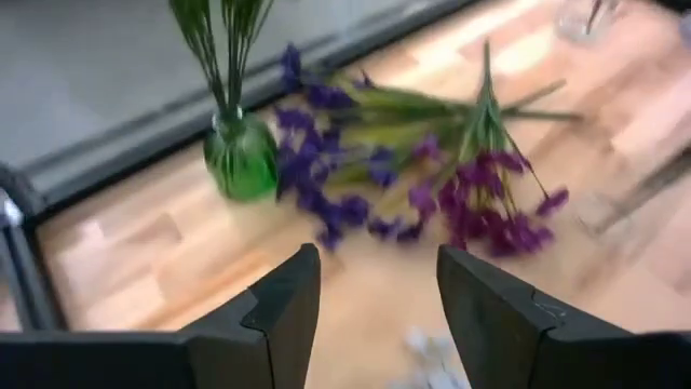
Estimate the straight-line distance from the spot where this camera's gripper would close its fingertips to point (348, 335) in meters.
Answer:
0.187

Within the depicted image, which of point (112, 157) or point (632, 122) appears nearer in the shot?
point (112, 157)

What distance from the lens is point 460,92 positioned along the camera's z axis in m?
0.426

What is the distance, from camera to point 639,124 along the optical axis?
0.402m

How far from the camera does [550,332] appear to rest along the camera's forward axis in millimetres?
58

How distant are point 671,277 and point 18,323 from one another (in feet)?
1.754

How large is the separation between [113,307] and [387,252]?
9.11 inches

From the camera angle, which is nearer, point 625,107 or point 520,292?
point 520,292

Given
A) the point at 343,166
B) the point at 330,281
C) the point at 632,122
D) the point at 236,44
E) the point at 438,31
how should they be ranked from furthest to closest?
the point at 438,31, the point at 632,122, the point at 343,166, the point at 330,281, the point at 236,44

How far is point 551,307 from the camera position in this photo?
2.62 inches

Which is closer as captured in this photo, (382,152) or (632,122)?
(382,152)

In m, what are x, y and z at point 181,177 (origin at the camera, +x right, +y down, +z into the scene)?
(-0.168, -0.020, 0.352)

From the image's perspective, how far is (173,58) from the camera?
44.8cm

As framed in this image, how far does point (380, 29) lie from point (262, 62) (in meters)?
0.163

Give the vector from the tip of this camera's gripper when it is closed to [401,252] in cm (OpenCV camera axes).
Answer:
(3.7, 2.9, 20.2)

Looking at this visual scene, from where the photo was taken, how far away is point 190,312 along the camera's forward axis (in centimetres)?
28.2

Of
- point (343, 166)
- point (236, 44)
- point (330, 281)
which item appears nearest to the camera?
point (236, 44)

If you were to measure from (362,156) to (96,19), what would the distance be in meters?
0.447

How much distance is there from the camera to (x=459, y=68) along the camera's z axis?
0.449 meters

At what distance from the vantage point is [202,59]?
0.242m

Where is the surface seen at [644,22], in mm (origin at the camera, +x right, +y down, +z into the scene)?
(439, -261, 514)

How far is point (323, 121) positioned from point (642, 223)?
13.11 inches

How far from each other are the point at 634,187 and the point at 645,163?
0.131 feet

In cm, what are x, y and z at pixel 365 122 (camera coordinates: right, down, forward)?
(1.9, -8.3, 38.7)

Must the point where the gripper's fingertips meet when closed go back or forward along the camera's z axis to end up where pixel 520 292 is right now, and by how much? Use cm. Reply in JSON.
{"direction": "back", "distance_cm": 3.7}

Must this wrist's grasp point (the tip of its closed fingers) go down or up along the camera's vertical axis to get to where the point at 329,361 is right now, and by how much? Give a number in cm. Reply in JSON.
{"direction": "down", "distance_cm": 10.5}

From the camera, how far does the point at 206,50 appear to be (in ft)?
0.778
